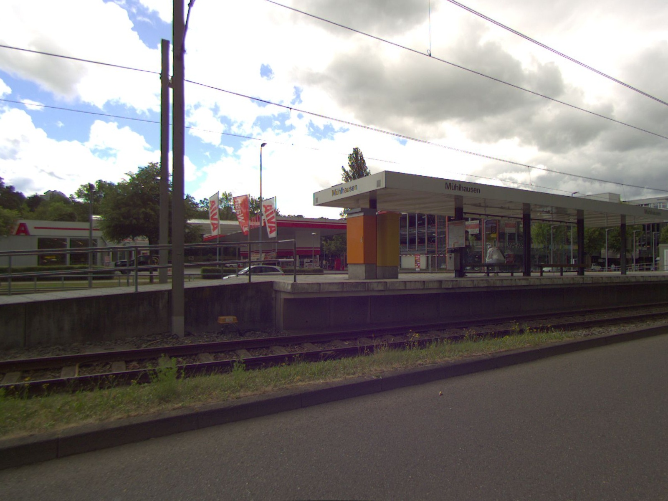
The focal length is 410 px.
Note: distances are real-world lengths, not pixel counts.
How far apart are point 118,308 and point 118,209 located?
1940 centimetres

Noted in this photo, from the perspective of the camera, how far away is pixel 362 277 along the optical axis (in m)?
10.2

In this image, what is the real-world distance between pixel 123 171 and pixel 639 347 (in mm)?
27063

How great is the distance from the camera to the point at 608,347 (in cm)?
674

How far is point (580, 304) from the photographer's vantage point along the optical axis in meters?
14.6

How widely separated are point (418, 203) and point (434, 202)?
2.20 feet

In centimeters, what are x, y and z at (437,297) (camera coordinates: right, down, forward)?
(296, 128, 1176)

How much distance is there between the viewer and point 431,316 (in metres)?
11.2

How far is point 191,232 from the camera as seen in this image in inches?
1118

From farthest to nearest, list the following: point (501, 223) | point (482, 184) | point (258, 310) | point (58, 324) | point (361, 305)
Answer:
point (501, 223), point (482, 184), point (361, 305), point (258, 310), point (58, 324)

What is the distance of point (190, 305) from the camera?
8735 mm

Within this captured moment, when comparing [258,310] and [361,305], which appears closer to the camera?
[258,310]

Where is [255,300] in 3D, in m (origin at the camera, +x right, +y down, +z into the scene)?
(-1.82, 1.12, 9.49)

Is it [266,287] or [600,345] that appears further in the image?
[266,287]

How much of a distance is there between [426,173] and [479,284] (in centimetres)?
345

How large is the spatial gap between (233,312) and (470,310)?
7.13m

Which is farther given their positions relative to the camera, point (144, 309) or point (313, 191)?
point (313, 191)

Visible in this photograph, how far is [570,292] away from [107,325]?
48.8 ft

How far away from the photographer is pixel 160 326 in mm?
8440

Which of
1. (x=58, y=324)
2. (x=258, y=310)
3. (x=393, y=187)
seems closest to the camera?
(x=58, y=324)

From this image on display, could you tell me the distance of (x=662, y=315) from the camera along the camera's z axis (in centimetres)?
1050

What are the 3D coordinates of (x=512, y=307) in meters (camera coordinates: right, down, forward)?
(5.79, 1.78, 13.34)

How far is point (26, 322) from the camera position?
289 inches
